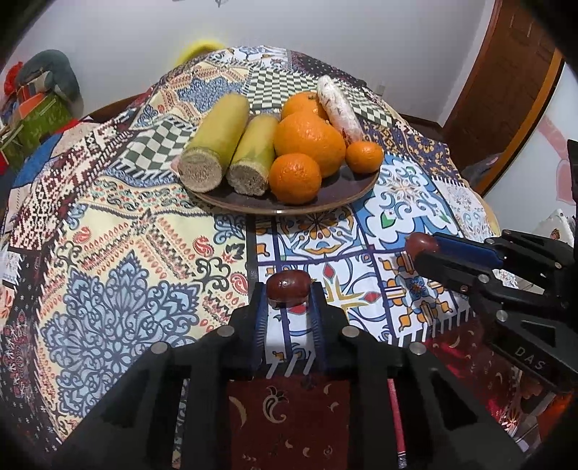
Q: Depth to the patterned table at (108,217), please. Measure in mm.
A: about 136 mm
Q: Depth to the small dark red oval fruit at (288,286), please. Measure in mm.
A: about 119 mm
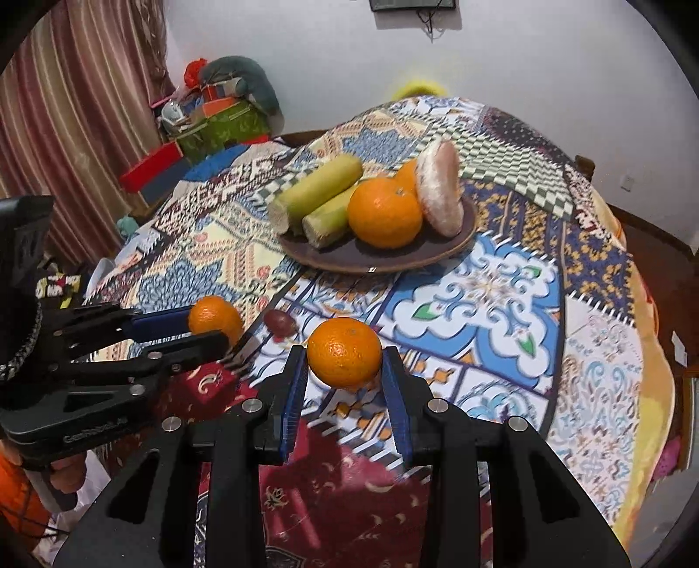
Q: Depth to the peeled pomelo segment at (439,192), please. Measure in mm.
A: about 189 mm
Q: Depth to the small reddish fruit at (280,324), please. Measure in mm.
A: about 188 mm
